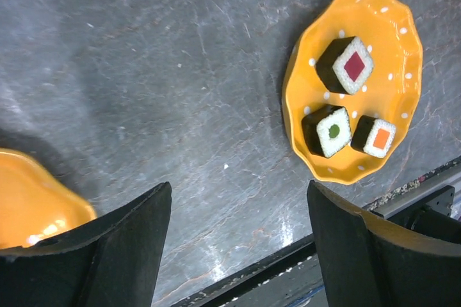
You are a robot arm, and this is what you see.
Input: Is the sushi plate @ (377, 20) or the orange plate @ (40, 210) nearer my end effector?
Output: the orange plate
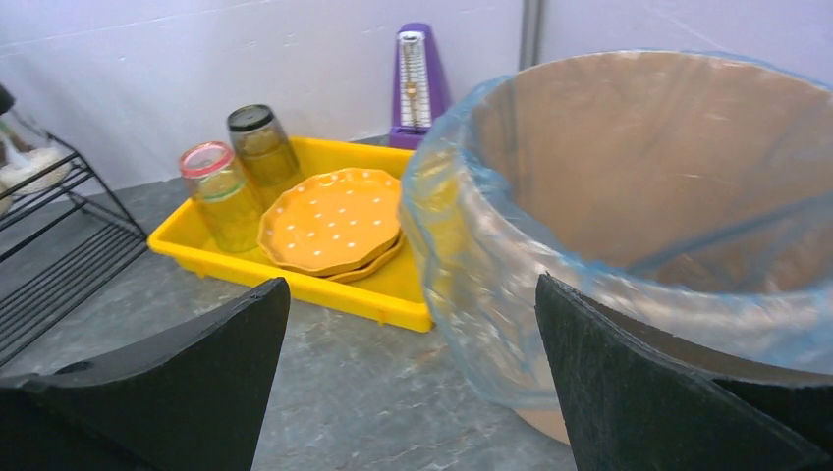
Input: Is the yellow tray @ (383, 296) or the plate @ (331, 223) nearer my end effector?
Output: the yellow tray
